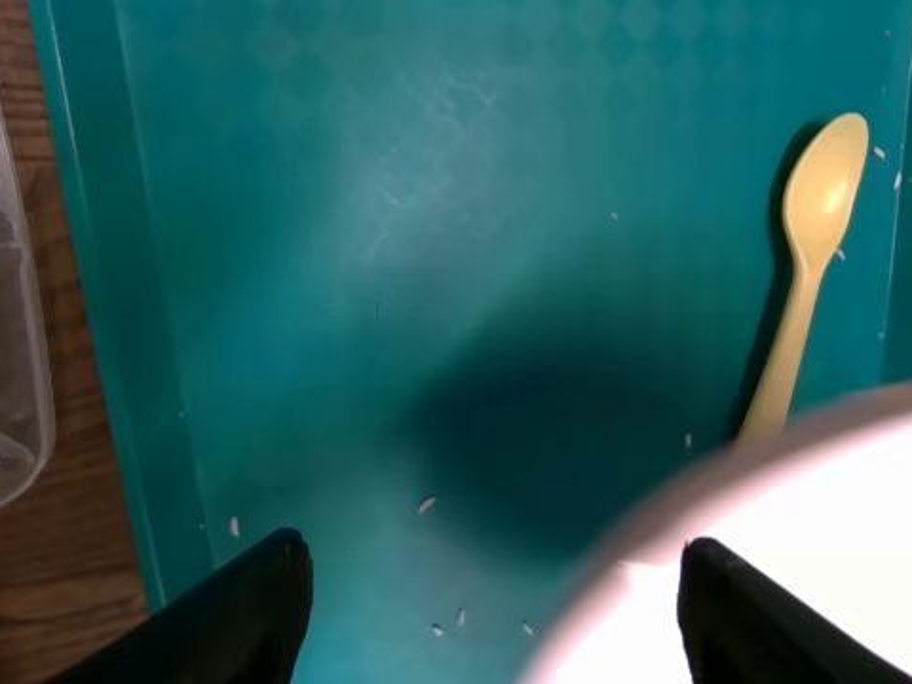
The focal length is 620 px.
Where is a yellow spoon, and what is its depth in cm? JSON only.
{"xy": [823, 183], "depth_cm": 22.1}
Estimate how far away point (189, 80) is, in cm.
16.8
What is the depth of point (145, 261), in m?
0.173
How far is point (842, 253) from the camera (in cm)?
24.5
